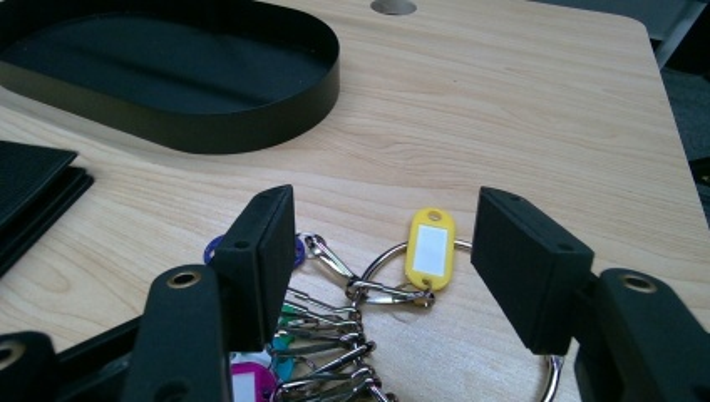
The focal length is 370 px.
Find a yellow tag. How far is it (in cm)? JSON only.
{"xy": [432, 231], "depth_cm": 17.8}
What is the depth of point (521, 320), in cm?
8.1
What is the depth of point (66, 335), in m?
0.147
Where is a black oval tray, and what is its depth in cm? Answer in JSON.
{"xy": [208, 77], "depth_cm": 27.9}
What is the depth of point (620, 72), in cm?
30.6
